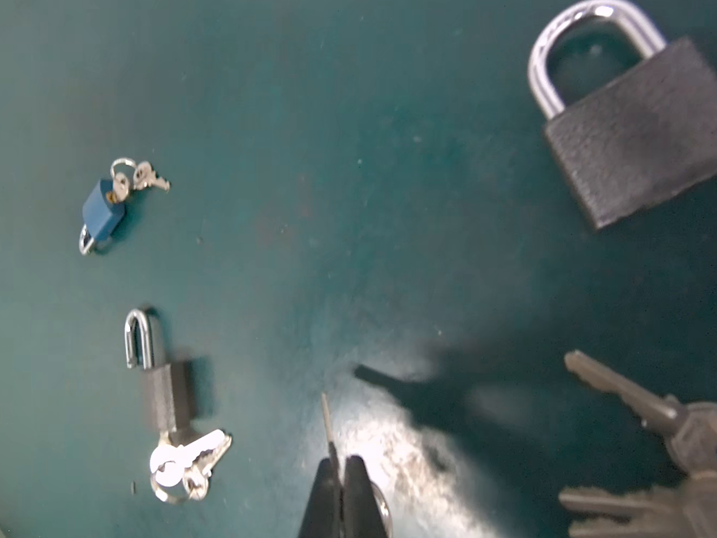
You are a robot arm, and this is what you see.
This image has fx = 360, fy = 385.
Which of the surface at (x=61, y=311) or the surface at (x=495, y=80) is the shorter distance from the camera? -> the surface at (x=495, y=80)
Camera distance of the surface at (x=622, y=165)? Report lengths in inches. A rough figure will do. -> 3 inches
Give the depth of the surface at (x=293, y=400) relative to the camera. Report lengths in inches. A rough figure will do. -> 6 inches
